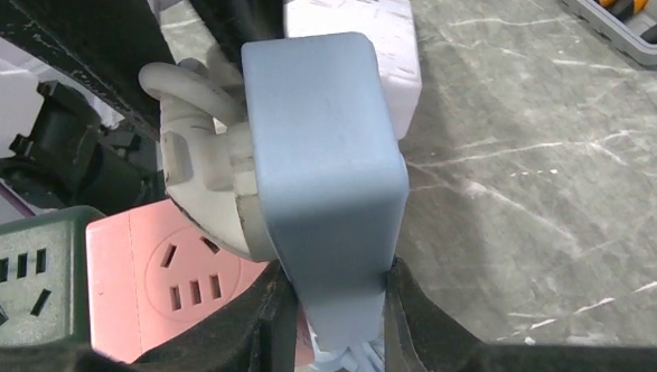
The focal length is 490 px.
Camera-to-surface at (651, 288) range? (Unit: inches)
Roughly 11.7 inches

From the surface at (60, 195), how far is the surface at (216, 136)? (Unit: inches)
Roughly 13.6 inches

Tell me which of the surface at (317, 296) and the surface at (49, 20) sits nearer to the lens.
The surface at (49, 20)

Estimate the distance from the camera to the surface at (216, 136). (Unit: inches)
Roughly 4.6 inches

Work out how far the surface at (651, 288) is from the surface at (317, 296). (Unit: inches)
Roughly 10.8 inches

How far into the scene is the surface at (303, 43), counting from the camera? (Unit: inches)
Roughly 4.0 inches

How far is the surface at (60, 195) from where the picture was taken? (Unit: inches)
Roughly 15.9 inches

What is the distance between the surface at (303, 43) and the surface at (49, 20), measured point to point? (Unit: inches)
Roughly 2.1 inches

